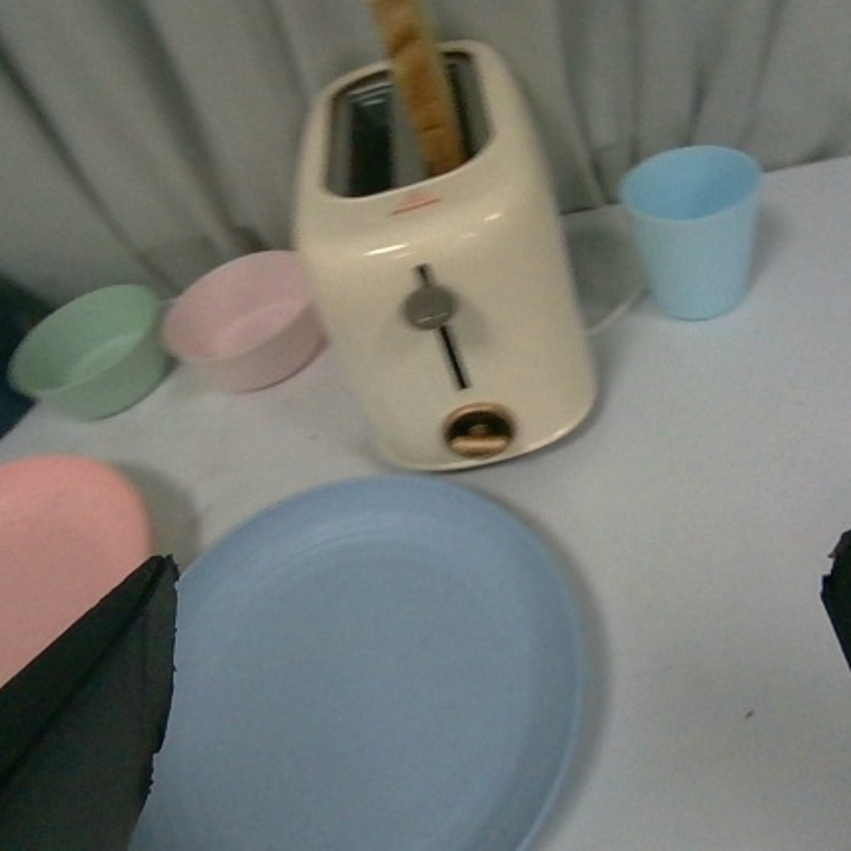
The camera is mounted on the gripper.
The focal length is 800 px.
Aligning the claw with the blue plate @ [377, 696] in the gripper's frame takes 0.021 metres left and 0.243 metres down.
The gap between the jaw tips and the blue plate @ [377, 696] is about 0.298 metres.
